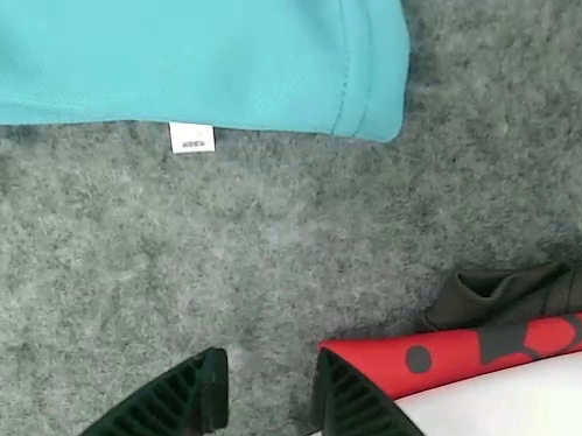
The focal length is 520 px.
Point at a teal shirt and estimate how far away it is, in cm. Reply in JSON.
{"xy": [317, 65], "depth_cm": 13.8}
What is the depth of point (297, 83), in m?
0.139
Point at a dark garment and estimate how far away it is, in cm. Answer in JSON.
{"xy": [476, 299], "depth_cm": 17.8}
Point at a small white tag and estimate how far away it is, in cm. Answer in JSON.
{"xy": [190, 138], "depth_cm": 16.5}
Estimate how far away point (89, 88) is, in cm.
14.8
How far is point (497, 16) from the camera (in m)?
0.168
